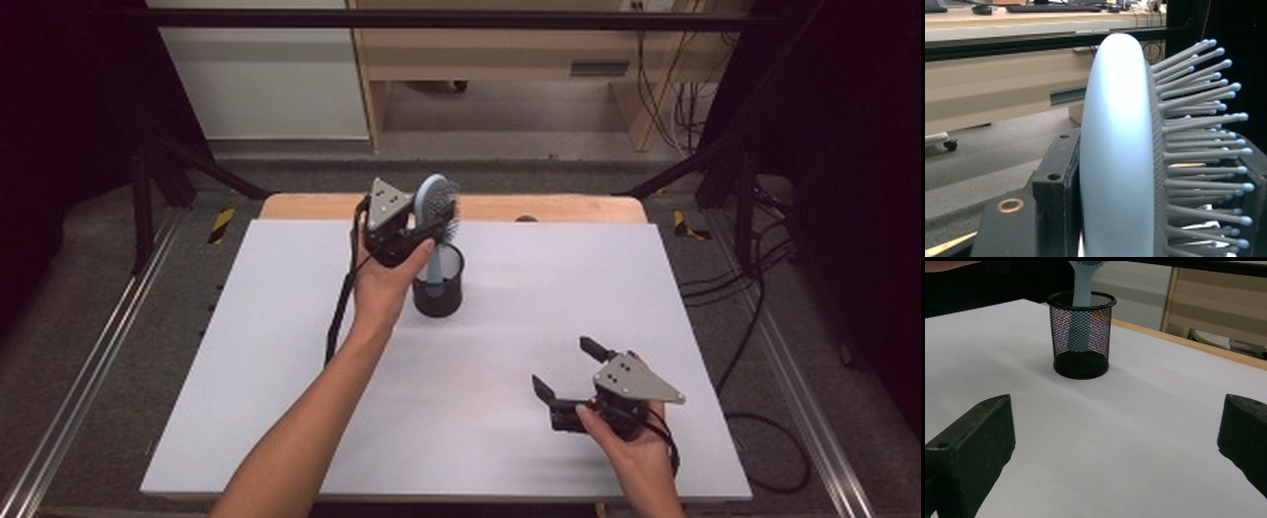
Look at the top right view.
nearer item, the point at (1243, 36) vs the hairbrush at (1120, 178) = hairbrush at (1120, 178)
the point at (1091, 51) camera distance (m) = 1.4
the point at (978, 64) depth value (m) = 1.2
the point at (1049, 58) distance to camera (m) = 1.3
